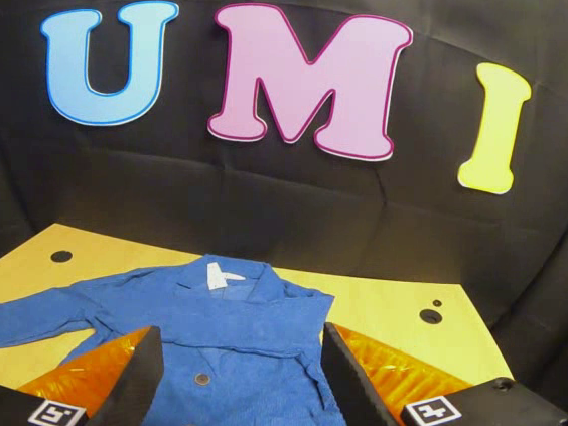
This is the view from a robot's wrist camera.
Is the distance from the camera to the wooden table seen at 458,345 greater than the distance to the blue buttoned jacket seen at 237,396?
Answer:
yes
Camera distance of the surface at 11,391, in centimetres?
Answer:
5.6 centimetres
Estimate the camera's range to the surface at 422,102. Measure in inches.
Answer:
21.4 inches
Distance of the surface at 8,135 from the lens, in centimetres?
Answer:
58.7 centimetres
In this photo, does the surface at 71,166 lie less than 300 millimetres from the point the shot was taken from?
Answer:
no
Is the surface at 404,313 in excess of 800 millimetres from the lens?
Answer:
no
